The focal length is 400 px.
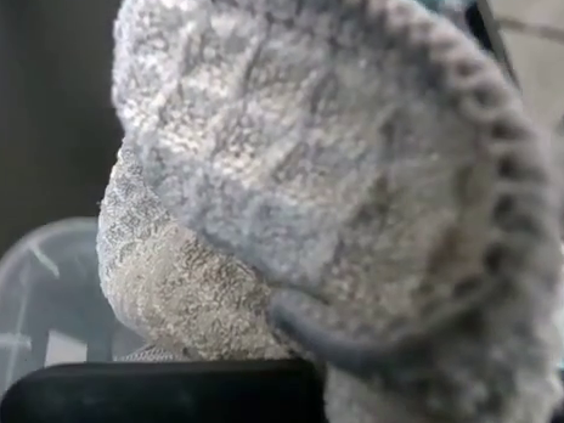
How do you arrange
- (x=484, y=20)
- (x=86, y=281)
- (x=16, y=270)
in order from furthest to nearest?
(x=484, y=20) > (x=86, y=281) > (x=16, y=270)

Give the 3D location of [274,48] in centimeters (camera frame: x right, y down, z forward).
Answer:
(-0.1, -2.8, 6.7)

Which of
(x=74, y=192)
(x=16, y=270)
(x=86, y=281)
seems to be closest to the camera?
(x=16, y=270)

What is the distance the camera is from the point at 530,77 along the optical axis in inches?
77.98

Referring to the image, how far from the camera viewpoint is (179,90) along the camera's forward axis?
7.5 cm

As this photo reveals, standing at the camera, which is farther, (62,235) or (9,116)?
(9,116)

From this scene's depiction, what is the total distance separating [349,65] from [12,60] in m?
0.43

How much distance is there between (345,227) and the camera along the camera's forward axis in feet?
0.21

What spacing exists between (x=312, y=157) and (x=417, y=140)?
0.02m

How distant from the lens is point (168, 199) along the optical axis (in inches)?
3.19

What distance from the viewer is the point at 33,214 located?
12.76 inches

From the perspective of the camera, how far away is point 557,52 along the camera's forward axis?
2.13 meters

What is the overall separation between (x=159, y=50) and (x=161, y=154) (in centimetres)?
2.0

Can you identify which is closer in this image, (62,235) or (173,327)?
(173,327)

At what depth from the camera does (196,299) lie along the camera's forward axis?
8.6cm

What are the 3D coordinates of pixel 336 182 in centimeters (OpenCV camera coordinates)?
(0.9, -0.5, 6.6)

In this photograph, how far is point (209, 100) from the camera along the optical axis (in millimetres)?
73

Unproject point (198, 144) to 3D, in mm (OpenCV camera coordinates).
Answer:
(-16, -13, 75)

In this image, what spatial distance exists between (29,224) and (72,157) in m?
0.07

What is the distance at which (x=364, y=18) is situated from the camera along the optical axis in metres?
0.06

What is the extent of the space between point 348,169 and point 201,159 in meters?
0.03

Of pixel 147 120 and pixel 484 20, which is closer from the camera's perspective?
pixel 147 120
